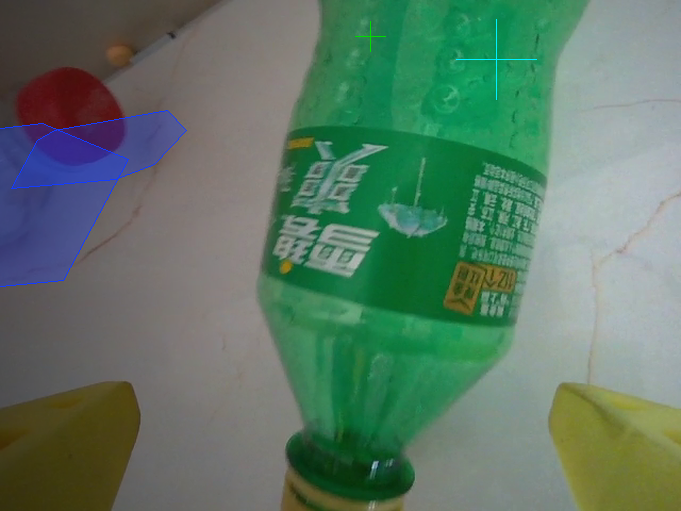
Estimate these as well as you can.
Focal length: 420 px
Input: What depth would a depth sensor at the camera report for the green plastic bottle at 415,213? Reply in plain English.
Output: The range from the camera to the green plastic bottle at 415,213 is 7.3 cm.
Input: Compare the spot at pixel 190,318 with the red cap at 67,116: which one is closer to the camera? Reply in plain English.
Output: Depth-wise, of the spot at pixel 190,318 and the red cap at 67,116, the nearer is the red cap at 67,116.
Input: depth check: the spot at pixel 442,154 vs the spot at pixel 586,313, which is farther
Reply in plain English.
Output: Of the spot at pixel 442,154 and the spot at pixel 586,313, the camera is farther from the spot at pixel 586,313.
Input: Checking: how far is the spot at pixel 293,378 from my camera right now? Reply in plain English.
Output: The spot at pixel 293,378 sits 9.0 cm from the camera.
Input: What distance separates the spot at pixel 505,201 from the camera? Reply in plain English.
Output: Measured from the camera, the spot at pixel 505,201 is 7.7 cm away.
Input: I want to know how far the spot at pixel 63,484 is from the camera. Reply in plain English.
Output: The distance between the lens and the spot at pixel 63,484 is 7.1 cm.
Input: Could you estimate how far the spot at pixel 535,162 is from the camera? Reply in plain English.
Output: The spot at pixel 535,162 lies at roughly 8.1 cm from the camera.
